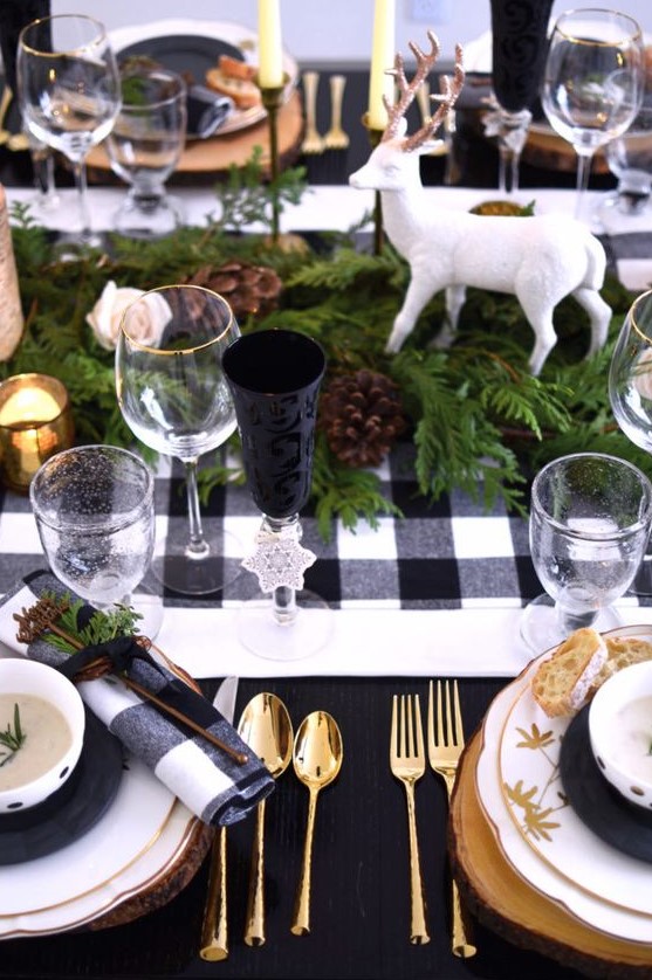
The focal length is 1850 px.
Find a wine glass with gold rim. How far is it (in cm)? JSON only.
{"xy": [182, 412], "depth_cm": 122.6}
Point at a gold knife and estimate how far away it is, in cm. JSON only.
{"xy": [218, 857], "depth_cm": 108.3}
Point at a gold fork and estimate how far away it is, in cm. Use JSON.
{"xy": [448, 770], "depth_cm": 112.7}
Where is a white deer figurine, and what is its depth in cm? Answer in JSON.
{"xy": [475, 236], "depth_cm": 133.2}
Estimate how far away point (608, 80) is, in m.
1.53
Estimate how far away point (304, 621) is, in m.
1.26
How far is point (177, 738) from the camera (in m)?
1.08
